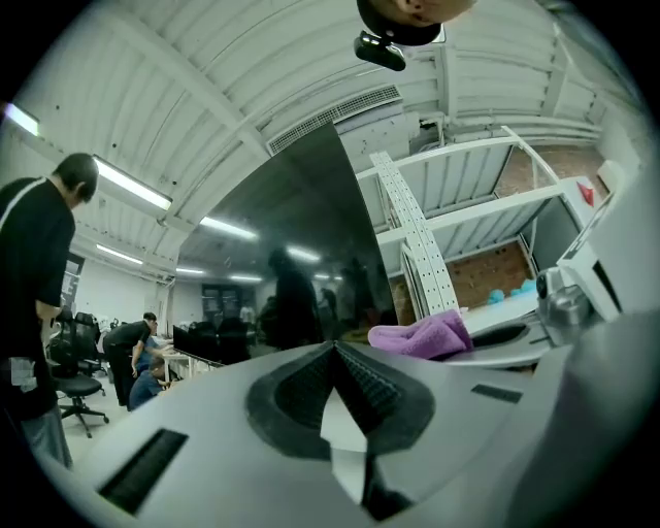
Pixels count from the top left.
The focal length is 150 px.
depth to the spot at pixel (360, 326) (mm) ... 273
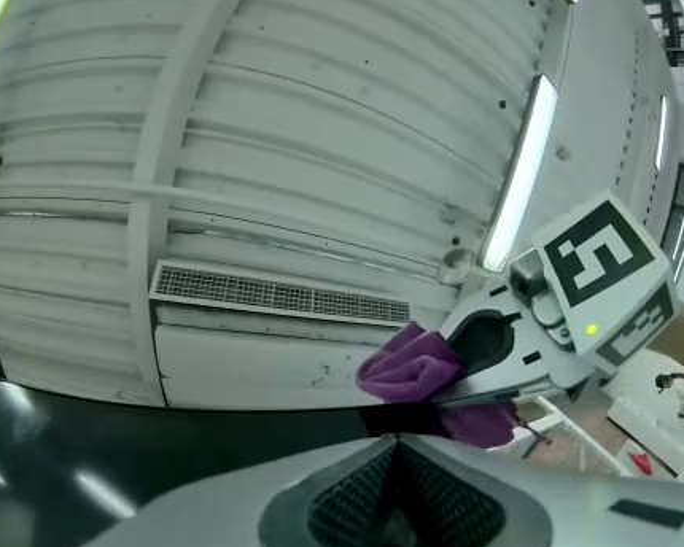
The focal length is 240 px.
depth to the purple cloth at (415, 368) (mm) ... 148
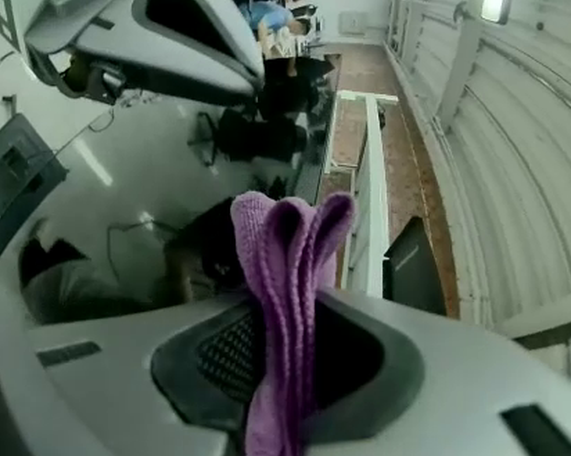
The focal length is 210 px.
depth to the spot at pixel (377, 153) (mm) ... 688
